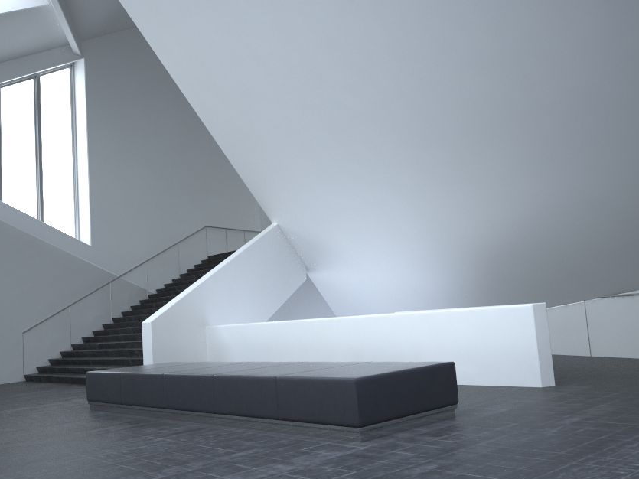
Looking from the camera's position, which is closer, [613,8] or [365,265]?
[613,8]

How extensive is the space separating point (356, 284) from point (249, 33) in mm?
8738

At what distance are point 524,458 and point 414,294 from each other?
12.3 m

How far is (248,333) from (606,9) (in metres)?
8.87

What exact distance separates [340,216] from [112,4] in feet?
34.3

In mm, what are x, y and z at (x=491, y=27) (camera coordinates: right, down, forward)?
(2241, -2763, 8775)

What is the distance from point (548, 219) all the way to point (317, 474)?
307 inches

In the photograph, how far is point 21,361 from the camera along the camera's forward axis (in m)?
18.1

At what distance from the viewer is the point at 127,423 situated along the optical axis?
27.8 ft

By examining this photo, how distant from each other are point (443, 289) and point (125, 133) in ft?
39.4

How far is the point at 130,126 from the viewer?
2236 centimetres

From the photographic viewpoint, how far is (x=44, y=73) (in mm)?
20423

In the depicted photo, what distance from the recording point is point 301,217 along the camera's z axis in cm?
1734

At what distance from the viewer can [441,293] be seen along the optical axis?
16.2m

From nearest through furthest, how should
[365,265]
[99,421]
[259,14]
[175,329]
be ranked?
[99,421]
[259,14]
[175,329]
[365,265]

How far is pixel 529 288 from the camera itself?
44.8 ft

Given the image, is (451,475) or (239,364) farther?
(239,364)

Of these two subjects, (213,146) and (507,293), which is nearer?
(507,293)

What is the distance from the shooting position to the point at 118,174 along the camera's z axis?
21686 millimetres

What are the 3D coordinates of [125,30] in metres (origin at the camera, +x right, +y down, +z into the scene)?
(-6.47, -6.97, 22.68)

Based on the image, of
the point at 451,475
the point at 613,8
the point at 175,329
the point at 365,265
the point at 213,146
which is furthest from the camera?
the point at 213,146

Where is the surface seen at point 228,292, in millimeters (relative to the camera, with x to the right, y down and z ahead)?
(-2125, 1241, 15889)

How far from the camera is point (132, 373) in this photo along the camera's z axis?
363 inches
